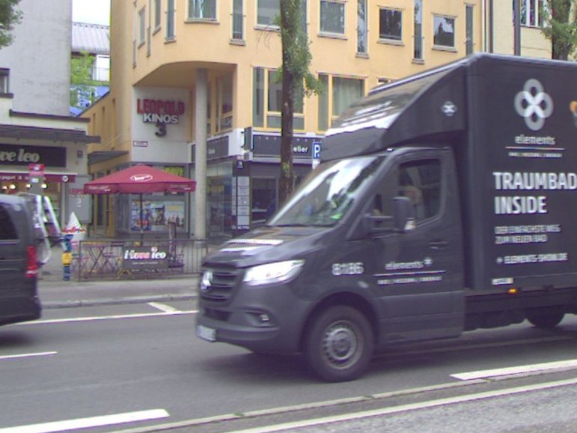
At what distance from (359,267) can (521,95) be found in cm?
261

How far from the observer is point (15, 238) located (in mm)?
9088

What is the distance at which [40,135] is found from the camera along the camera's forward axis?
2636cm

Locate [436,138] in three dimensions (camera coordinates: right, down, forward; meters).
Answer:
(1.57, -0.80, 7.72)

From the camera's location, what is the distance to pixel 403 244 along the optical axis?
7.26 meters

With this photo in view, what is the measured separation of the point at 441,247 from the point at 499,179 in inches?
41.0

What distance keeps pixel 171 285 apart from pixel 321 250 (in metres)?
8.87

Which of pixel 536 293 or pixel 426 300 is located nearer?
pixel 426 300

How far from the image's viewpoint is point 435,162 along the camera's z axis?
24.8ft

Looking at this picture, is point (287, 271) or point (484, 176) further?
point (484, 176)

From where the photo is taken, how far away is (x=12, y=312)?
9.24 m

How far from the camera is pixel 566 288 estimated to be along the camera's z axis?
8847 millimetres

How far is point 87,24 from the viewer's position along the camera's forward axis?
225 ft

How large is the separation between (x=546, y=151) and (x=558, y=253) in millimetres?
1085

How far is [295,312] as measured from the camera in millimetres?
7035

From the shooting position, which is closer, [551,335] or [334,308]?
[334,308]

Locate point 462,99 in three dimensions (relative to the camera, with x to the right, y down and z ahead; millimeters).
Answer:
(1811, -1174, 7576)

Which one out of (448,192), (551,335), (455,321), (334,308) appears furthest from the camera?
(551,335)

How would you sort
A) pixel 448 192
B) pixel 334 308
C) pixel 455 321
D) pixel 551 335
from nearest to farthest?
pixel 334 308 < pixel 455 321 < pixel 448 192 < pixel 551 335

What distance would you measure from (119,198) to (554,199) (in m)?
25.1

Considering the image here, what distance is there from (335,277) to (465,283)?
1554 millimetres

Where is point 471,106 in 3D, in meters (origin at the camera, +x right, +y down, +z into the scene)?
(1.93, -1.11, 7.66)

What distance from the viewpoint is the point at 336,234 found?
7.09m
